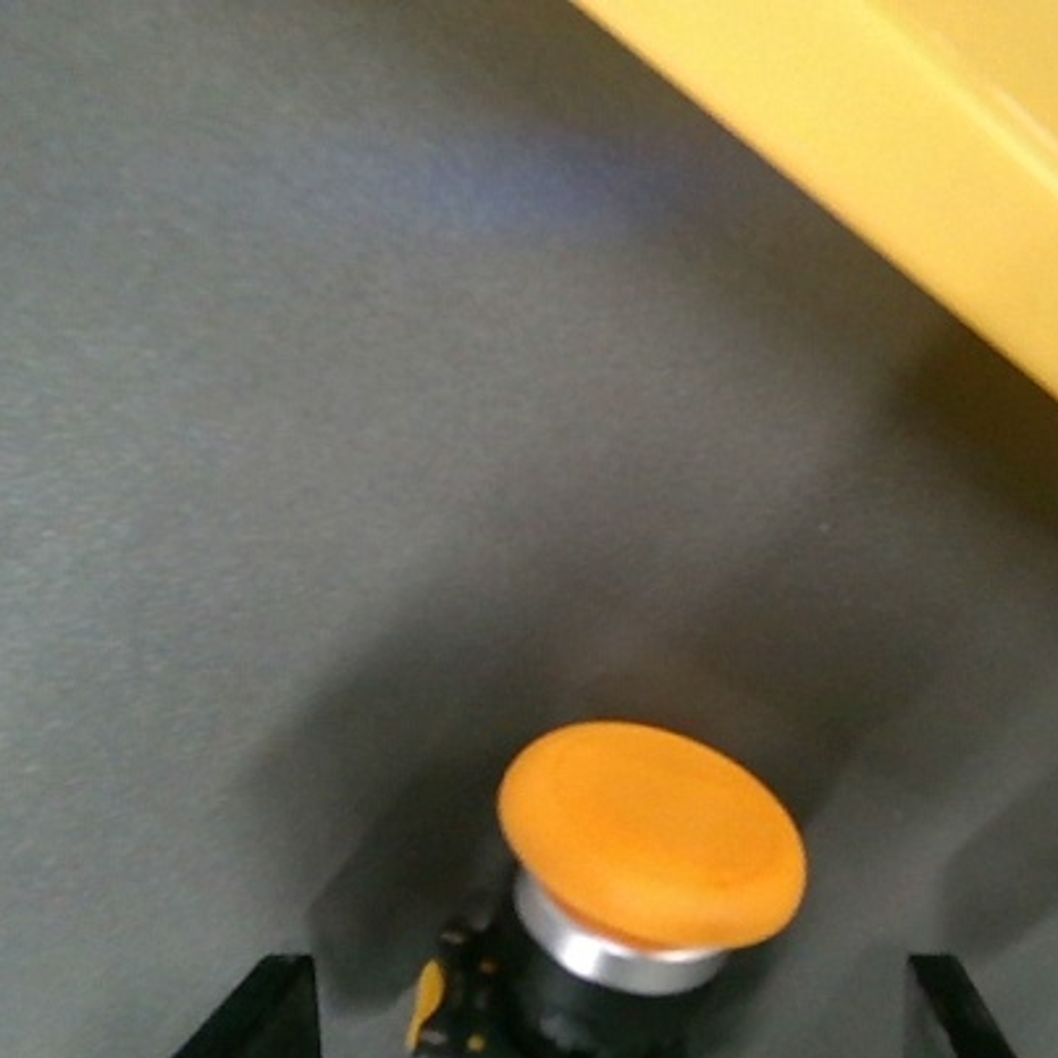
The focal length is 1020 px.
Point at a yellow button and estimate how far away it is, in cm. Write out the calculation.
Pixel: (647, 833)
Edges: (503, 789), (802, 888)
Apparent span = √((802 - 503)² + (888 - 789)²) = 315 px
Physical span ≈ 3.8 cm
Distance = focal length · physical span / apparent span = 1020 · 3.8 / 315 = 12.3 cm
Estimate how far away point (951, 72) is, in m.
0.089
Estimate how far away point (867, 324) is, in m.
0.125
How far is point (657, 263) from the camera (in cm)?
12.0
